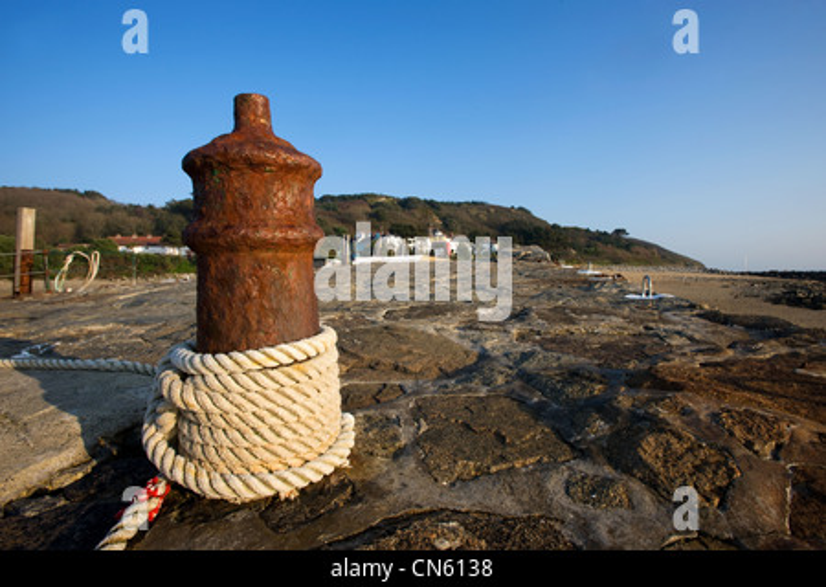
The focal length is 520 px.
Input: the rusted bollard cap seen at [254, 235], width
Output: 0.249 m
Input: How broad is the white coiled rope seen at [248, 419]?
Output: 0.352 m
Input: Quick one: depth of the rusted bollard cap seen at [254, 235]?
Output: 0.896 m
